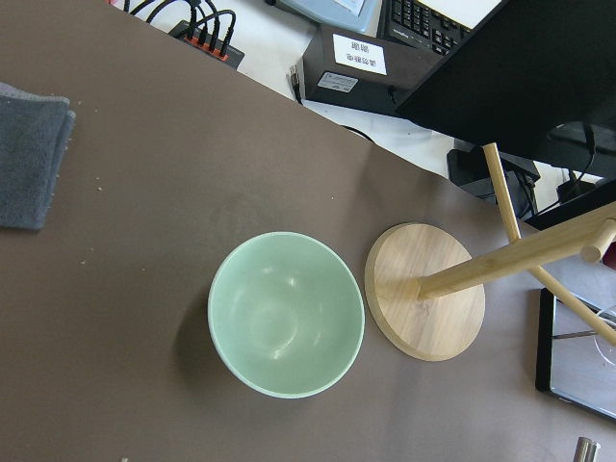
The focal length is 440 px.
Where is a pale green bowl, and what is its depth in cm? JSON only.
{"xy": [285, 310], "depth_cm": 40.5}
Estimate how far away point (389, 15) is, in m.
0.74
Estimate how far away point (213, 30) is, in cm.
56.0
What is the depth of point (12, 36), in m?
0.41
